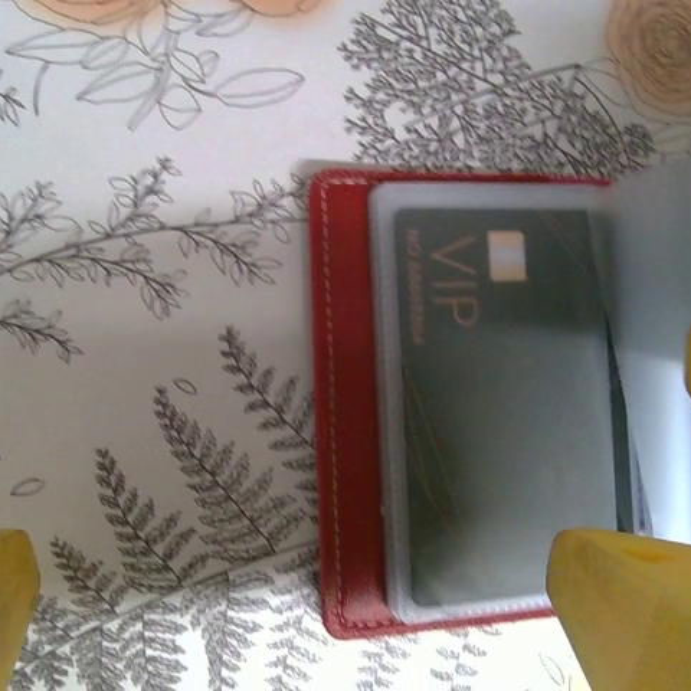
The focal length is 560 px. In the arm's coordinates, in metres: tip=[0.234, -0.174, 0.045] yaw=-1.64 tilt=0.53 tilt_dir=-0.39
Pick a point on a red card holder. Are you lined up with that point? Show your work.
Red card holder: at (357, 612)
Going straight down, the gripper lands at: (285, 507)
Gap right in the image: about 0.015 m
Gap up in the image: about -0.022 m
Image right, in the arm's axes = (cos(yaw), sin(yaw)) = (cos(-1.64), sin(-1.64)) = (-0.069, -0.998)
Image up, in the arm's axes = (-sin(yaw), cos(yaw)) = (0.998, -0.069)
Move = gap right * image right + gap up * image up = 0.015 * (-0.069, -0.998) + (-0.022) * (0.998, -0.069) = (-0.023, -0.013) m
Target = tip + move = (0.234, -0.174) + (-0.023, -0.013) = (0.211, -0.187) m
Length of the move = sqrt((-0.023)^2 + (-0.013)^2) = 0.026 m
Lined up (within 0.02 m)? 0.026 >= 0.02, so no
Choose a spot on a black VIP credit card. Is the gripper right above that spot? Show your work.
Black VIP credit card: at (501, 449)
Going straight down, the gripper lands at: (285, 507)
Gap right in the image: about 0.046 m
Gap up in the image: about 0.013 m
Image right, in the arm's axes = (cos(yaw), sin(yaw)) = (cos(-1.64), sin(-1.64)) = (-0.069, -0.998)
Image up, in the arm's axes = (-sin(yaw), cos(yaw)) = (0.998, -0.069)
Move = gap right * image right + gap up * image up = 0.046 * (-0.069, -0.998) + 0.013 * (0.998, -0.069) = (0.010, -0.047) m
Target = tip + move = (0.234, -0.174) + (0.010, -0.047) = (0.244, -0.221) m
Length of the move = sqrt(0.010^2 + (-0.047)^2) = 0.048 m
Lined up (within 0.02 m)? 0.048 >= 0.02, so no
